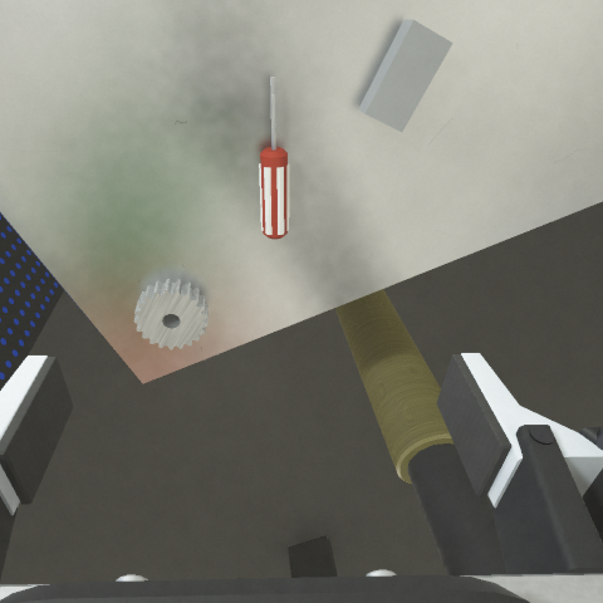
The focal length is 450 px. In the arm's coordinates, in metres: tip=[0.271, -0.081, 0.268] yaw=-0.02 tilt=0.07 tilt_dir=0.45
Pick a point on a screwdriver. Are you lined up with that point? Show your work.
Screwdriver: pixel (274, 182)
Spot straight below the gripper: (235, 151)
Offset right in the picture ≈ 0.027 m
Offset up in the picture ≈ -0.016 m
Picture right, in the arm's axes = (cos(yaw), sin(yaw)) = (cos(-0.02), sin(-0.02)) = (1.000, -0.020)
Picture up, in the arm's axes = (-sin(yaw), cos(yaw)) = (0.020, 1.000)
Move = offset right · picture right + offset up · picture up = 0.027 · (1.000, -0.020) + (-0.016) · (0.020, 1.000) = (0.027, -0.017) m
Goal = tip + move = (0.271, -0.081) + (0.027, -0.017) = (0.298, -0.098) m
Length of the move = √(0.027² + (-0.017)²) = 0.032 m
Lined up (within 0.02 m)? 0.032 ≥ 0.02, so no
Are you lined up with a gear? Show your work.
Gear: pixel (170, 324)
Spot straight below the gripper: (235, 151)
Offset right in the picture ≈ -0.058 m
Offset up in the picture ≈ -0.139 m
Picture right, in the arm's axes = (cos(yaw), sin(yaw)) = (cos(-0.02), sin(-0.02)) = (1.000, -0.020)
Picture up, in the arm's axes = (-sin(yaw), cos(yaw)) = (0.020, 1.000)
Move = offset right · picture right + offset up · picture up = -0.058 · (1.000, -0.020) + (-0.139) · (0.020, 1.000) = (-0.061, -0.138) m
Goal = tip + move = (0.271, -0.081) + (-0.061, -0.138) = (0.210, -0.219) m
Length of the move = √((-0.061)² + (-0.138)²) = 0.151 m
Lined up (within 0.02 m)? 0.151 ≥ 0.02, so no
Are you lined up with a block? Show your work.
Block: pixel (405, 74)
Spot straight below the gripper: (235, 151)
Offset right in the picture ≈ 0.109 m
Offset up in the picture ≈ 0.051 m
Picture right, in the arm's axes = (cos(yaw), sin(yaw)) = (cos(-0.02), sin(-0.02)) = (1.000, -0.020)
Picture up, in the arm's axes = (-sin(yaw), cos(yaw)) = (0.020, 1.000)
Move = offset right · picture right + offset up · picture up = 0.109 · (1.000, -0.020) + 0.051 · (0.020, 1.000) = (0.110, 0.049) m
Goal = tip + move = (0.271, -0.081) + (0.110, 0.049) = (0.381, -0.032) m
Length of the move = √(0.110² + 0.049²) = 0.120 m
Lined up (within 0.02 m)? 0.120 ≥ 0.02, so no
